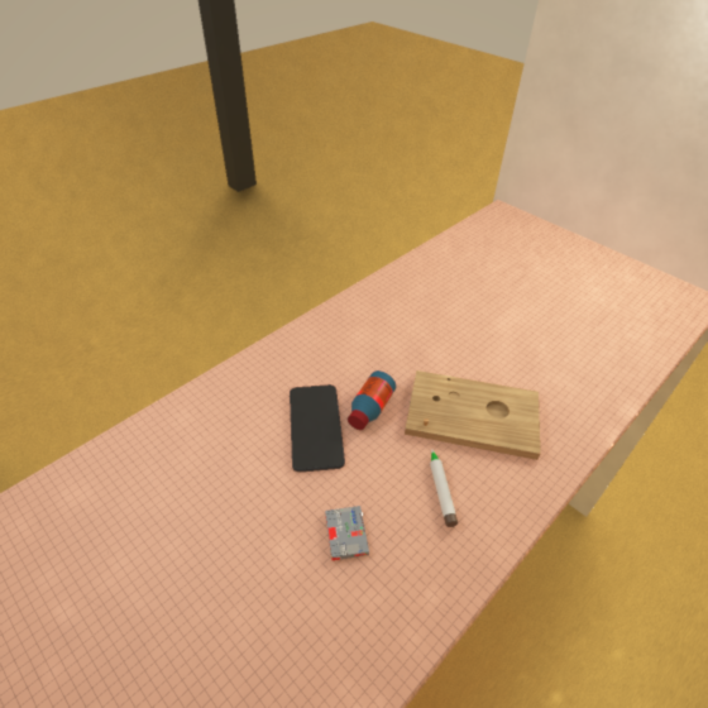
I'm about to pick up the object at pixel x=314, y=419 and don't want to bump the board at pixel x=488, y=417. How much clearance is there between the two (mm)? 95 millimetres
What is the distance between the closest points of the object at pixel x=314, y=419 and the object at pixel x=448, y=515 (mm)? 122 millimetres
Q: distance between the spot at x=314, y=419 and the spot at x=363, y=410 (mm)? 81 millimetres
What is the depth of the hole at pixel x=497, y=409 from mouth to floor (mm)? 11 millimetres
